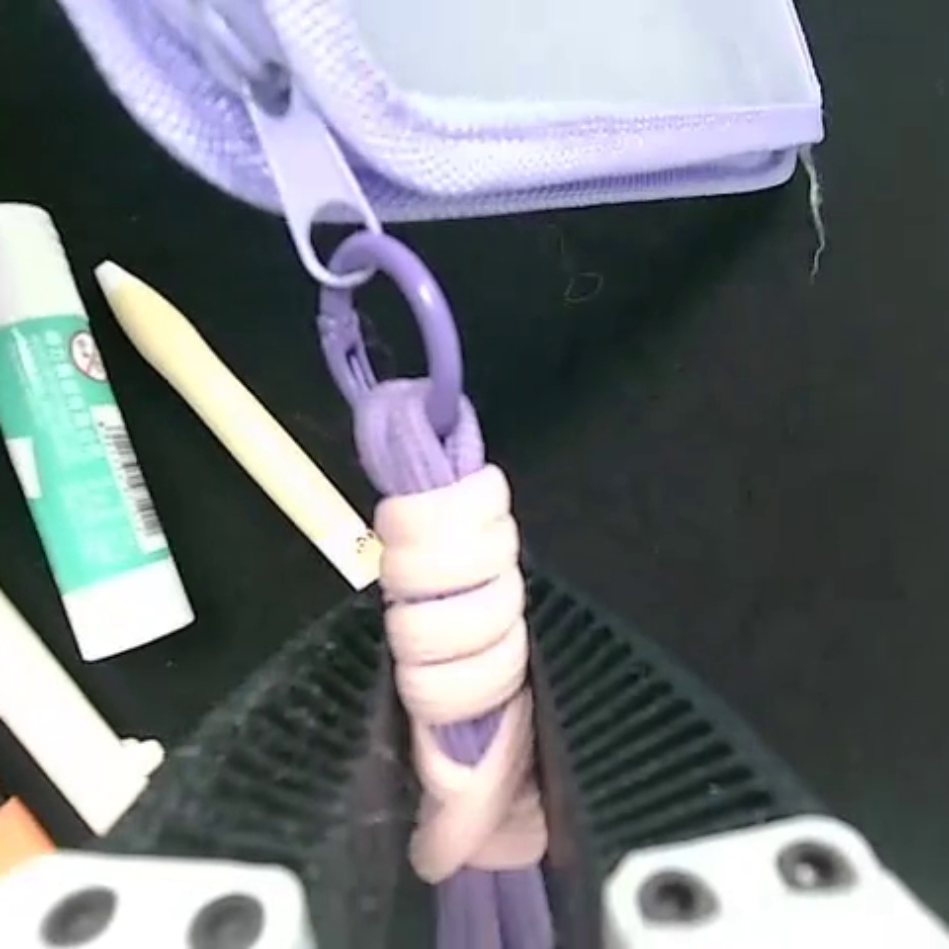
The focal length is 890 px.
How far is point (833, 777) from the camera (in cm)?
24.1
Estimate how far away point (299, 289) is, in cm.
19.4
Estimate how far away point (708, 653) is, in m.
0.23
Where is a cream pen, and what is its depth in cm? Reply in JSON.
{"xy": [159, 331], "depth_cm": 17.9}
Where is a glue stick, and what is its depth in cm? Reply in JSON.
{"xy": [0, 256], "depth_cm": 16.0}
